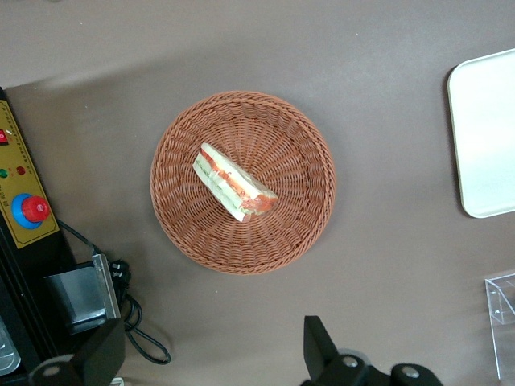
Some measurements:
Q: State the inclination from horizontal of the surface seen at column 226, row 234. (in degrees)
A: 2 degrees
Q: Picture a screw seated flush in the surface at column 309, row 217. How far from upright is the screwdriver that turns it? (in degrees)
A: 60 degrees
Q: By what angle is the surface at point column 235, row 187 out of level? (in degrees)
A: 41 degrees
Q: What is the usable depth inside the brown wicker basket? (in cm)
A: 4.1 centimetres
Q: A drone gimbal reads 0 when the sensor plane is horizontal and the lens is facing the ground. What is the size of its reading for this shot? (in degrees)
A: 11 degrees
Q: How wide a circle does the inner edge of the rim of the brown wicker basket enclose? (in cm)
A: 27.4 centimetres
